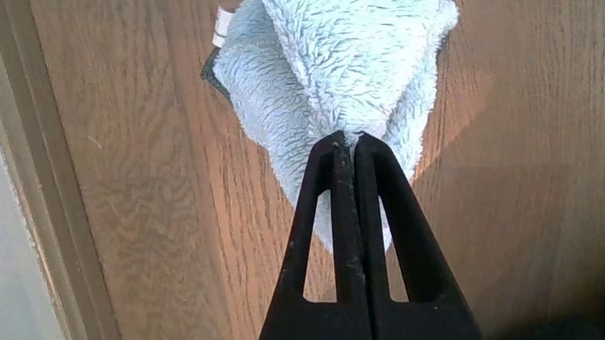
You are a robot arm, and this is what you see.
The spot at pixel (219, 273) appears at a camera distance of 547 millimeters.
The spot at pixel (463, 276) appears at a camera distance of 530 millimeters.
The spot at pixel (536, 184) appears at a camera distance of 487 millimeters.
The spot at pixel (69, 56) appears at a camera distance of 441 millimeters.
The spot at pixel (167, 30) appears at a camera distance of 436 millimeters.
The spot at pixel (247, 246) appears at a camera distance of 532 millimeters.
